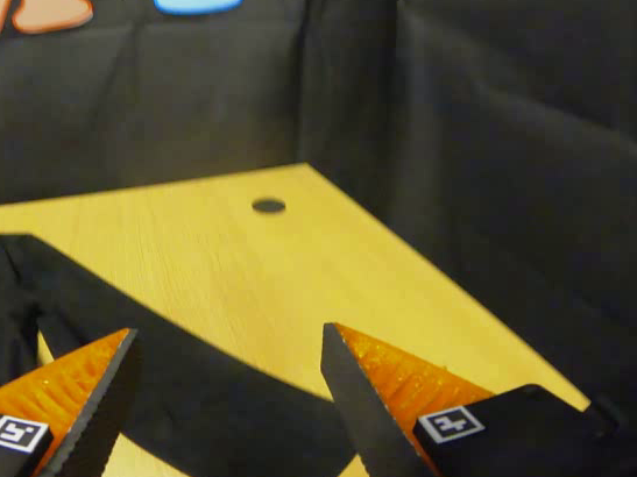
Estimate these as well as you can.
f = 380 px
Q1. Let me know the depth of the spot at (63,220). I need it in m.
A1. 0.505

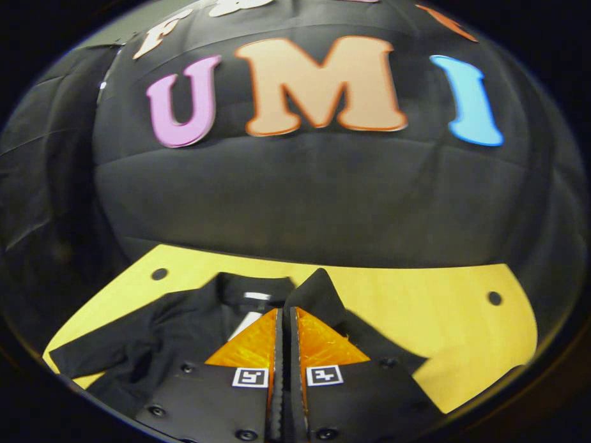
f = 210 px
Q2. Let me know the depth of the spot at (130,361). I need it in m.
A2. 0.166

